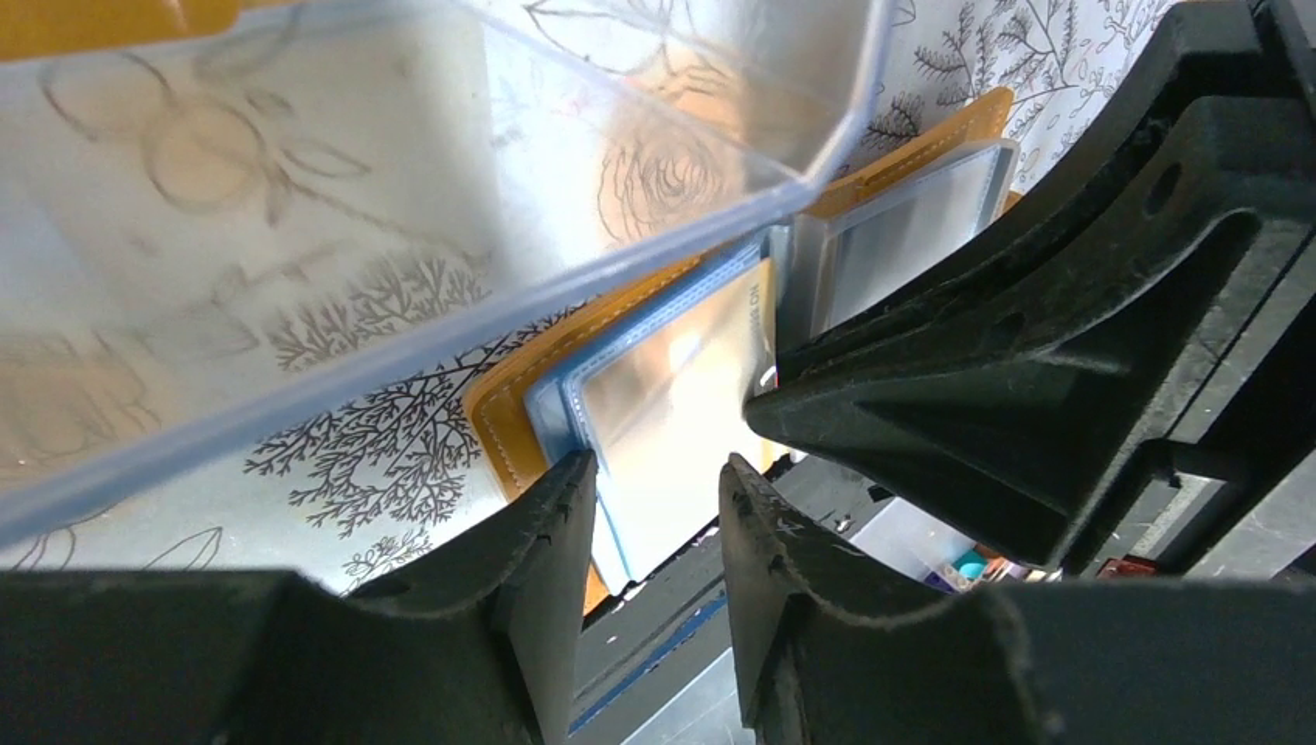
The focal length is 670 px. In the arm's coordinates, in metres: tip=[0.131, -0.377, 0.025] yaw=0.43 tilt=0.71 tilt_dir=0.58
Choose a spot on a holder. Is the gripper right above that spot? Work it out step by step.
Holder: pixel (683, 388)
Spot straight below the gripper: (626, 440)
Gap right in the picture ~ 0.017 m
Gap up in the picture ~ 0.005 m
Picture right, in the arm's axes = (cos(yaw), sin(yaw)) = (cos(0.43), sin(0.43)) = (0.909, 0.417)
Picture up, in the arm's axes = (-sin(yaw), cos(yaw)) = (-0.417, 0.909)
Move = gap right * picture right + gap up * picture up = 0.017 * (0.909, 0.417) + 0.005 * (-0.417, 0.909) = (0.013, 0.012) m
Goal = tip + move = (0.131, -0.377) + (0.013, 0.012) = (0.144, -0.365) m
Length of the move = sqrt(0.013**2 + 0.012**2) = 0.018 m
Lined up (within 0.02 m)? 0.018 < 0.02, so yes
